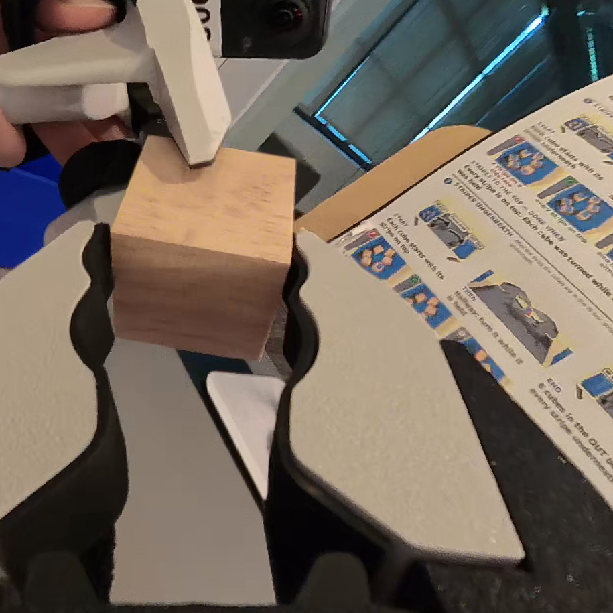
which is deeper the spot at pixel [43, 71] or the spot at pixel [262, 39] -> spot at pixel [262, 39]
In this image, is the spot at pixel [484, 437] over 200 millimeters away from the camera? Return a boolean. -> False
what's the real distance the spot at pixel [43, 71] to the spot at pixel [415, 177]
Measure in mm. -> 419
